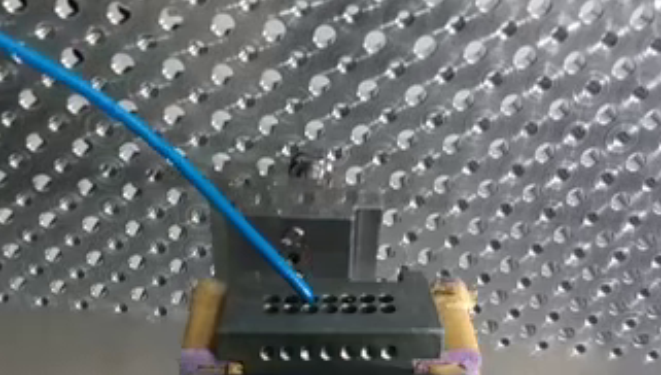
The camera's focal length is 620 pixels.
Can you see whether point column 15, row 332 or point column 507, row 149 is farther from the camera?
Point column 15, row 332 is further away.
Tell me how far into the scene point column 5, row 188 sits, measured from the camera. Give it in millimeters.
Estimated at 281 mm.
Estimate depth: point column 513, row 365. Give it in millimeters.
Roughly 335 mm from the viewpoint.
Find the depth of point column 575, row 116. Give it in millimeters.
Looks like 266 mm.
